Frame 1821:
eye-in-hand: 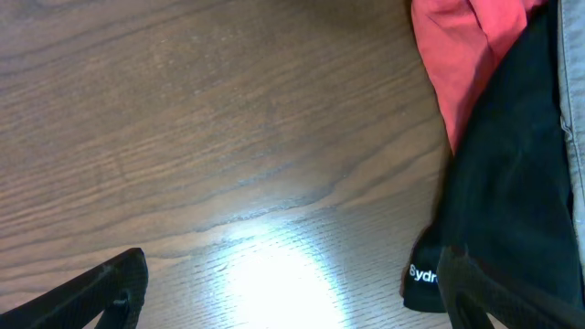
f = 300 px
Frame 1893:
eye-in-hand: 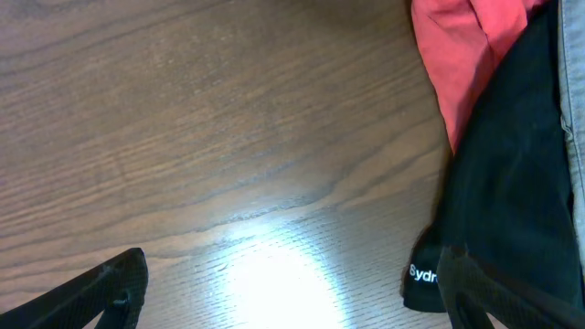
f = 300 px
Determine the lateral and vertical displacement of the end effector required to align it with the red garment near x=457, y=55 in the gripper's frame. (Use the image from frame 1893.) Right 0.126 m; up 0.053 m.
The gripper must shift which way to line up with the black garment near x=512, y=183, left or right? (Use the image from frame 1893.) Right.
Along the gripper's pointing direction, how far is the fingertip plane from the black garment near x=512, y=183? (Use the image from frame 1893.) ~0.131 m.
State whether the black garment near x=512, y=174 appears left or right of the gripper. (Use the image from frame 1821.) Right.
